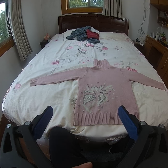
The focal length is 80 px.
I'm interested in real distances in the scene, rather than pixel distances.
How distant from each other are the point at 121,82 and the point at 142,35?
2.245 metres

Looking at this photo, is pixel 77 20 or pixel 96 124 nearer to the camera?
pixel 96 124

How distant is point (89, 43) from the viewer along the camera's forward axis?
3.900 ft

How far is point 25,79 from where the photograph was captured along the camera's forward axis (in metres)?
0.634

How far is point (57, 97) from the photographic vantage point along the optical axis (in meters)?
0.528

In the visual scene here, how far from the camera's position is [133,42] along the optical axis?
1482 mm

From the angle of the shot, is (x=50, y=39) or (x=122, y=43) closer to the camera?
(x=122, y=43)

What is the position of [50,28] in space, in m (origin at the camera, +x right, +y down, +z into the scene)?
(-0.953, -1.548, 1.669)

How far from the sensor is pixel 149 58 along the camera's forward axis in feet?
5.512

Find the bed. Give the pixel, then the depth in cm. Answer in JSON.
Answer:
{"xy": [46, 103], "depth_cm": 48.9}

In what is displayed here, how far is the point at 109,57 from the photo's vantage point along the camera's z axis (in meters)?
0.889

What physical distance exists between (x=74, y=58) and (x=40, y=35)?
1.580 meters

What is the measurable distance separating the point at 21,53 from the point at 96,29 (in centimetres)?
172.0

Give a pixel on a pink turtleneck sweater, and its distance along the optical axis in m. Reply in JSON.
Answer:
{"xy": [106, 90], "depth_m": 0.564}

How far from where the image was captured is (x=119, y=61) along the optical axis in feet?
2.698

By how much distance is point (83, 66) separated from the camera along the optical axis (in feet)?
2.574

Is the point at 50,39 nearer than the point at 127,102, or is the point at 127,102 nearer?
the point at 127,102

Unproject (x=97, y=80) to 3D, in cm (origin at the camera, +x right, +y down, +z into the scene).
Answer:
(11.2, -2.8, 64.7)

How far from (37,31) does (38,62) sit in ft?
4.309
